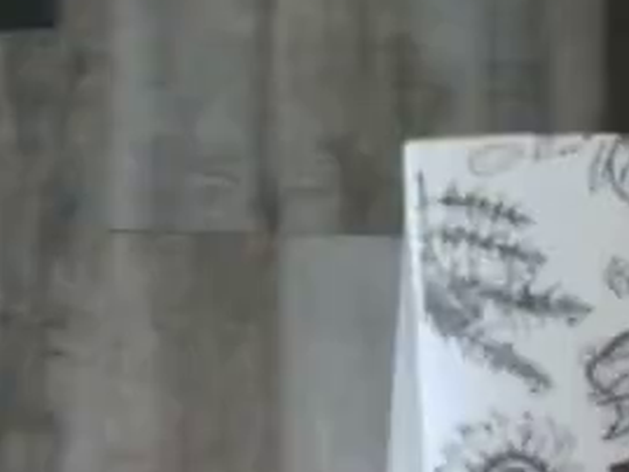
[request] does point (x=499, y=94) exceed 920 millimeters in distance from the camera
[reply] no
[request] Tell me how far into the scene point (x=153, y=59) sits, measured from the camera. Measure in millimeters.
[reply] It's about 431 millimeters away.
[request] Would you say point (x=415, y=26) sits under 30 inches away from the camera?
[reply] yes
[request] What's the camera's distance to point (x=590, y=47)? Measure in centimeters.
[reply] Roughly 42.6 centimeters from the viewpoint.
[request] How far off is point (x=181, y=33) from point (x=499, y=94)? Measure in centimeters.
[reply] Close to 9.9 centimeters.
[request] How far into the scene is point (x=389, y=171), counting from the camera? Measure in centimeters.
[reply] About 42.5 centimeters from the camera.
